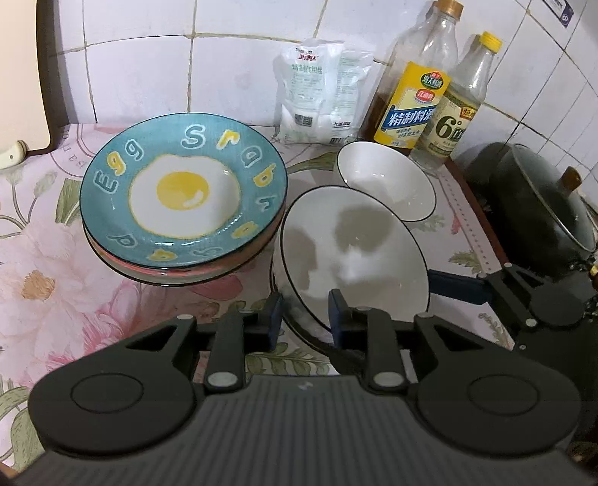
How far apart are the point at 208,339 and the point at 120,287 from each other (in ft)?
0.580

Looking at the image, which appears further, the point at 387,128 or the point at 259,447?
the point at 387,128

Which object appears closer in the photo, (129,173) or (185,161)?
(129,173)

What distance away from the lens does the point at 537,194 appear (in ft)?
0.990

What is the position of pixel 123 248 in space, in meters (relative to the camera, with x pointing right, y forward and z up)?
(-0.138, 0.194, -0.006)

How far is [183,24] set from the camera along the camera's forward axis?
238 millimetres

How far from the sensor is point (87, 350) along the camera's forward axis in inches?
6.87

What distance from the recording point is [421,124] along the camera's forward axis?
0.346 meters

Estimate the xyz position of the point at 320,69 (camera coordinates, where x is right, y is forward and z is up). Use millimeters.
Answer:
(25, 294, 206)

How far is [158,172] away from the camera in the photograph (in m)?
0.262

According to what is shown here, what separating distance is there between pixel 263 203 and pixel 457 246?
0.853 ft

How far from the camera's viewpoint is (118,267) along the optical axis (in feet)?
0.610

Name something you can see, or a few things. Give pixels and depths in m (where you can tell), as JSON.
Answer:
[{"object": "smaller bowl", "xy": [384, 183], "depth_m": 0.335}, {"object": "floral-covered worktop", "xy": [43, 286]}]

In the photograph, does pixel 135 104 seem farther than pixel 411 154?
No

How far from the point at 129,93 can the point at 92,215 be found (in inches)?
8.47

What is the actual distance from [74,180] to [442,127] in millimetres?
507

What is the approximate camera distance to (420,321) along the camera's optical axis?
8.9cm

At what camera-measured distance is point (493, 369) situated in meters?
0.056
